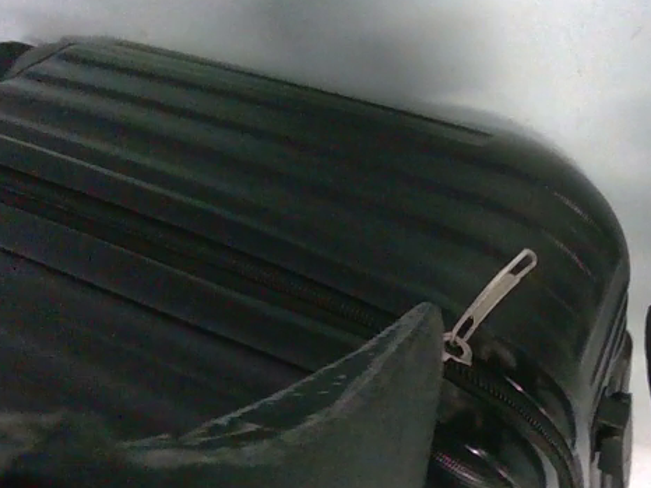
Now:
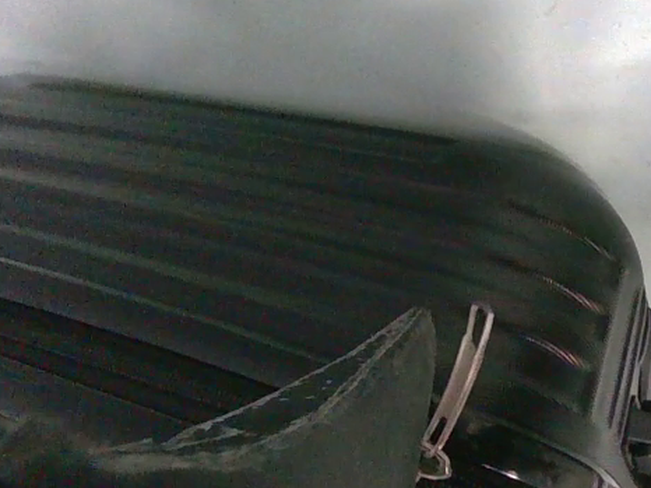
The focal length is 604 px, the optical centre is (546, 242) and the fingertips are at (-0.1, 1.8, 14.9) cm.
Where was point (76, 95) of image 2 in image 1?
[158, 56]
